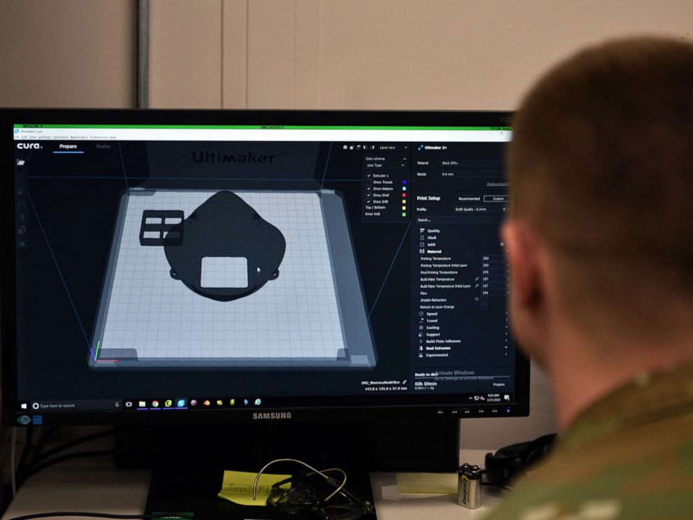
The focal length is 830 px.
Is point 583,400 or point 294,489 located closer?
point 583,400

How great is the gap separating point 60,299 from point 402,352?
1.59 feet

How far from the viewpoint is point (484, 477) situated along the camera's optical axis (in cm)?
130

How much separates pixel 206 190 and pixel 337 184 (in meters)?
0.18

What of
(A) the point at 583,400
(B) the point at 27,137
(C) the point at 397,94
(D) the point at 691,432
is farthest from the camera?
(C) the point at 397,94

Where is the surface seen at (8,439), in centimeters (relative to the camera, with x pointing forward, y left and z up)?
(135, 55, -29)

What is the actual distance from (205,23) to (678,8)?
82 cm

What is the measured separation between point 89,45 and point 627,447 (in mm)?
1201

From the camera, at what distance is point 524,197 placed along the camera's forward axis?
54cm

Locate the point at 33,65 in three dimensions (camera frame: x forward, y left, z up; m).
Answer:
(1.37, 0.52, 0.32)

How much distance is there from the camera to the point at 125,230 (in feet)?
3.79

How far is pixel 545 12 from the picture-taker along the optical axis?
4.69 ft

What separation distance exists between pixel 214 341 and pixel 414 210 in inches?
13.3

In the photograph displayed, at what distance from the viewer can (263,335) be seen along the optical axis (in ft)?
3.85

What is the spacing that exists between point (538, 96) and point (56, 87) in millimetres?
1058

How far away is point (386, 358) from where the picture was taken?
120 centimetres

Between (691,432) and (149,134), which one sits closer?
(691,432)

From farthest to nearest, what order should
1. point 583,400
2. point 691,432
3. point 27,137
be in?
point 27,137 > point 583,400 > point 691,432

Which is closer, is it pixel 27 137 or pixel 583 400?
pixel 583 400

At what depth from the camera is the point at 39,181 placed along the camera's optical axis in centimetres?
114

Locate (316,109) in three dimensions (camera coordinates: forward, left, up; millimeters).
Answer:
(1314, 47, 238)

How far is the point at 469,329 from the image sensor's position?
1.21 metres

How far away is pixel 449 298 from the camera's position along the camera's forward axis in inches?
47.1
